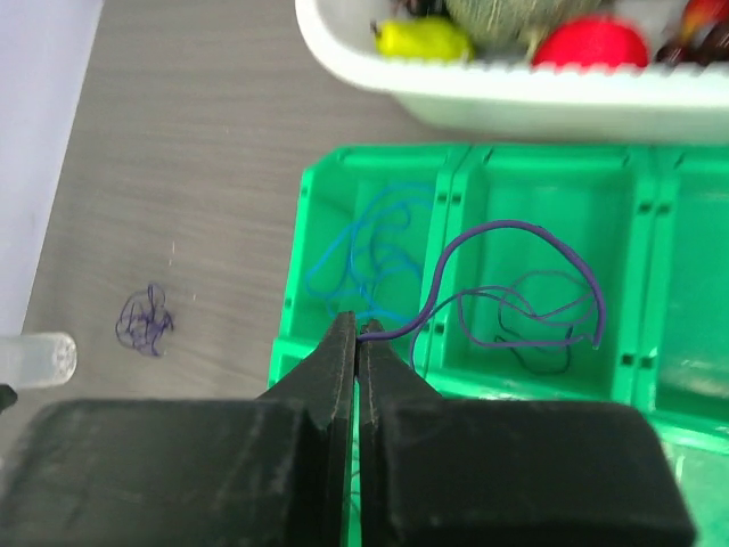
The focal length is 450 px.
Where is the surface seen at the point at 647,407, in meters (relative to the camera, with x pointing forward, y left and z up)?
(0.243, -0.155, -0.074)

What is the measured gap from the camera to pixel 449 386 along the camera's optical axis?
28.2 cm

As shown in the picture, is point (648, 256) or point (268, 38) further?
point (268, 38)

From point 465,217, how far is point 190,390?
1.145 ft

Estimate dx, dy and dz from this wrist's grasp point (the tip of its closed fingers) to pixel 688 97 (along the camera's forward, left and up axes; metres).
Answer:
(0.045, -0.145, 0.096)

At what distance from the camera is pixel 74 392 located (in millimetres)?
551

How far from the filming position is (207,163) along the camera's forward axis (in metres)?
0.501

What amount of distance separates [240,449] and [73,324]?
0.647 metres

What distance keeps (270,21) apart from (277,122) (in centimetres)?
12.2

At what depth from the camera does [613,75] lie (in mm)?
205

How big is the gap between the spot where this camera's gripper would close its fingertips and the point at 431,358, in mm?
156

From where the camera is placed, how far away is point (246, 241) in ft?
1.531

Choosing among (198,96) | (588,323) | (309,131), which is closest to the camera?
(588,323)

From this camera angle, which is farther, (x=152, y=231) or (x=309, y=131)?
(x=152, y=231)

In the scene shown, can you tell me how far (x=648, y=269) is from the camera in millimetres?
251

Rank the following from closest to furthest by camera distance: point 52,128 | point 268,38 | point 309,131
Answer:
point 309,131 → point 268,38 → point 52,128

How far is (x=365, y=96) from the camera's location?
0.428m

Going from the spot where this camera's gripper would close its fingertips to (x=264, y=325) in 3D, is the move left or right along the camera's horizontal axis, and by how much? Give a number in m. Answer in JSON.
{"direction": "left", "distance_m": 0.099}

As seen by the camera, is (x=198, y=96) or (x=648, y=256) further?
(x=198, y=96)

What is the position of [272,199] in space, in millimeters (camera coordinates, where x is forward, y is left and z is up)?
(459, 96, 75)

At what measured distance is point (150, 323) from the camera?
1.668 ft

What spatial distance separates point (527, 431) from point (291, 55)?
50.8 cm

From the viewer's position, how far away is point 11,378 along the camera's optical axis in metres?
0.492

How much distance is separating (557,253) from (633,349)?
109 millimetres

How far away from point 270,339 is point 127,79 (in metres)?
0.407

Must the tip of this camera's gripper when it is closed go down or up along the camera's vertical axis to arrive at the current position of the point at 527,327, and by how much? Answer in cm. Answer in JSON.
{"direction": "down", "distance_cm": 2.4}

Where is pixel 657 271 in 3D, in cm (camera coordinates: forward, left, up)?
(24.8, -16.4, 0.1)
